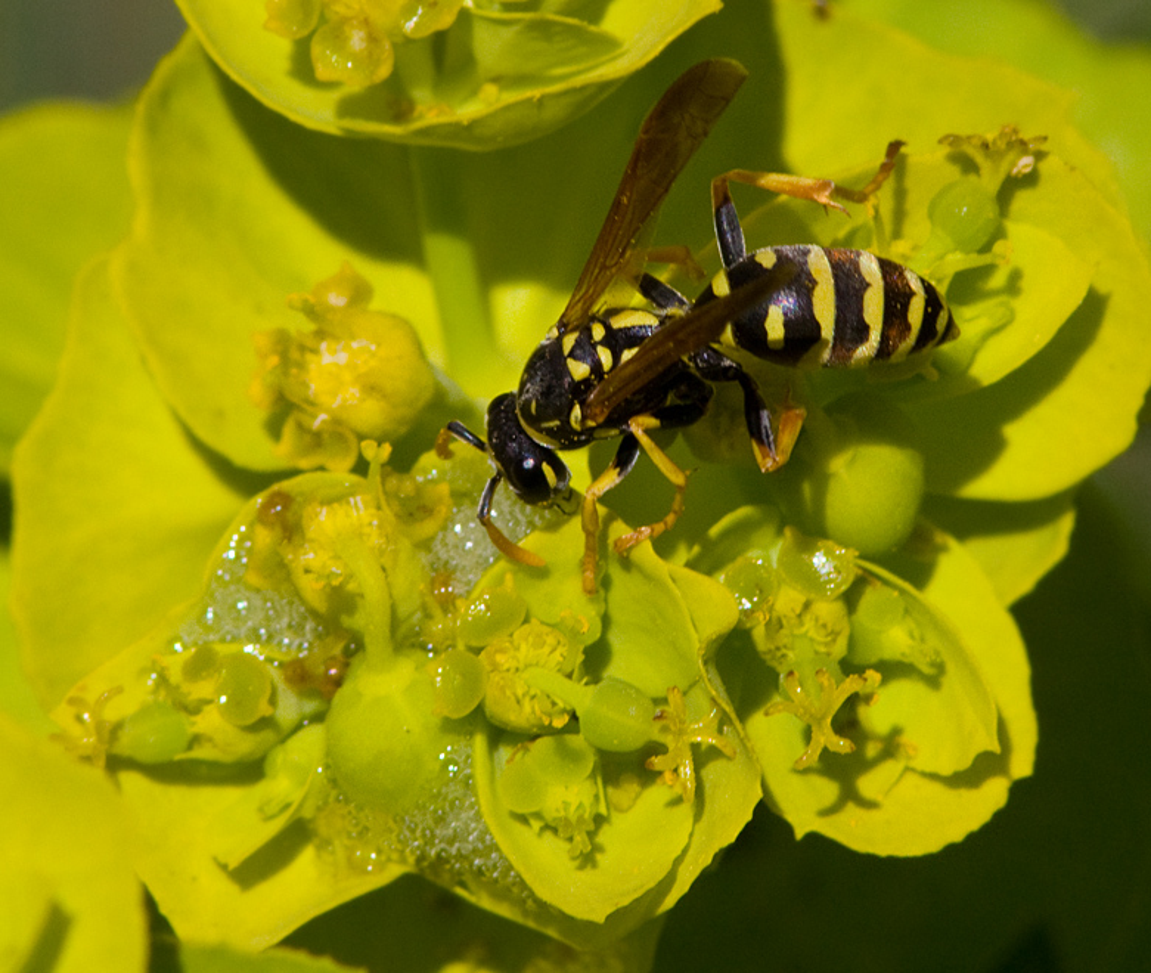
Measured end to end, the paper wasp is approximately 0.7 inches.
